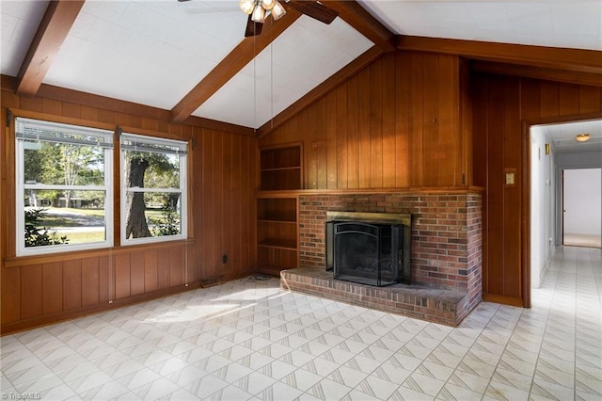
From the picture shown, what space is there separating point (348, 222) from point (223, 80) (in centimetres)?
228

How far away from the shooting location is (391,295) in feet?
11.6

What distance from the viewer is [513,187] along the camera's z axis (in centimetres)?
379

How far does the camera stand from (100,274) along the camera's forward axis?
367 centimetres

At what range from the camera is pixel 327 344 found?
280 centimetres

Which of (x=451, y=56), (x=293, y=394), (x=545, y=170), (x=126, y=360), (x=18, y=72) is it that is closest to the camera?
(x=293, y=394)

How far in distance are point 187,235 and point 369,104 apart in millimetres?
3061

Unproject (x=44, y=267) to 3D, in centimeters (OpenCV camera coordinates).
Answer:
(-259, 68, 328)

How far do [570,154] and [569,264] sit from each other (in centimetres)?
370

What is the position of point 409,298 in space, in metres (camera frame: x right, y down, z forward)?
(1.15, 1.04, 3.42)

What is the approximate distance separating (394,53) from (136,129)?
10.9ft

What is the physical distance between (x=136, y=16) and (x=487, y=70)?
3704 millimetres

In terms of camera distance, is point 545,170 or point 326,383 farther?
point 545,170

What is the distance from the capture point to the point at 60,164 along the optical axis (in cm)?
344

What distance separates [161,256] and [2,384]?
2.11 meters

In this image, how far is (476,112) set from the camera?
3.98 metres

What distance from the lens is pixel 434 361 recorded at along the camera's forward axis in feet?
8.11

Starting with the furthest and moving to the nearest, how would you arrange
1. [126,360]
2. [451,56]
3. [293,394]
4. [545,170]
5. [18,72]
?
[545,170] > [451,56] > [18,72] > [126,360] > [293,394]

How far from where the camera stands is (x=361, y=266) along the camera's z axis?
4.09 m

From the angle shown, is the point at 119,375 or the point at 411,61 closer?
the point at 119,375

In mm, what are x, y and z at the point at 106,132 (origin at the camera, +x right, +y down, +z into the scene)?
(-2237, -785, 3730)

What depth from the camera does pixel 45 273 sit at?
3.29 m

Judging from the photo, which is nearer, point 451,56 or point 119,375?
point 119,375
